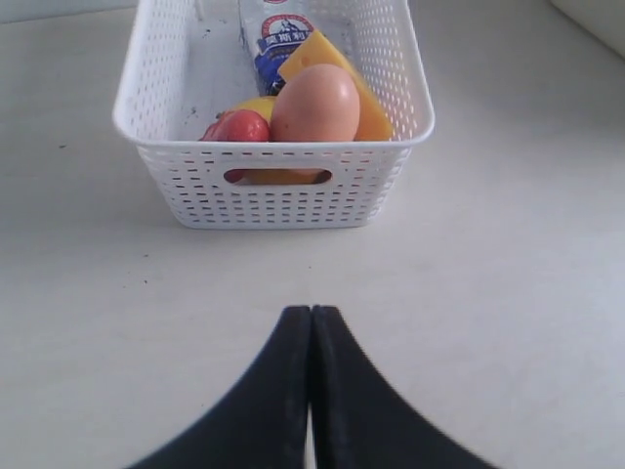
width of the pale brown egg: 4.1 centimetres
